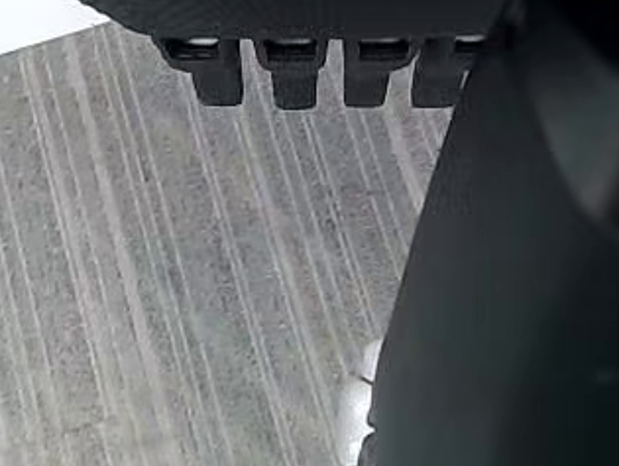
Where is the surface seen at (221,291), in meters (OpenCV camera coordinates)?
(-0.089, 0.059, 0.605)

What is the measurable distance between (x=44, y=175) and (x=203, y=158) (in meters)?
0.172

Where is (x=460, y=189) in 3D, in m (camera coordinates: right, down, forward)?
(0.016, -0.005, 0.059)

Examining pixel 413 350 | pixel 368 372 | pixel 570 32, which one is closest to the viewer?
pixel 570 32

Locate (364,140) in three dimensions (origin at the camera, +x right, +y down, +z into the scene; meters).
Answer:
(0.061, -0.101, 0.621)

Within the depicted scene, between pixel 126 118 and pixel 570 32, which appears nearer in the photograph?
pixel 570 32

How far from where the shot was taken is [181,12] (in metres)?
0.073

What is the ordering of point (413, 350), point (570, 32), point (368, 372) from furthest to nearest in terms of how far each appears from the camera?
point (368, 372)
point (413, 350)
point (570, 32)

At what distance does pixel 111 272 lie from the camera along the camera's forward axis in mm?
612

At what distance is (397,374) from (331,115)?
1.879ft

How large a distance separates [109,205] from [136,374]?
178 millimetres

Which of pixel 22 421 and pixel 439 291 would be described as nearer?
pixel 439 291

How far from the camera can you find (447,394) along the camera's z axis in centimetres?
6.2

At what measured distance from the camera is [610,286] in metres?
0.046

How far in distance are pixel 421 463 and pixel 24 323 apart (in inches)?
24.66

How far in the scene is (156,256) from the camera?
2.009 feet

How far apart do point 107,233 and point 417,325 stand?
59.4 cm

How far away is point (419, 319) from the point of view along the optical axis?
67mm

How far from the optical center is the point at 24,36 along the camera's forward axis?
64.5 cm

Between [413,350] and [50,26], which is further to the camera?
[50,26]

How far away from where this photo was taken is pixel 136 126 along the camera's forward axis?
2.067 ft

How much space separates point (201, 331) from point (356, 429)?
7.24 inches

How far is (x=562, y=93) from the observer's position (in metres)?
0.047
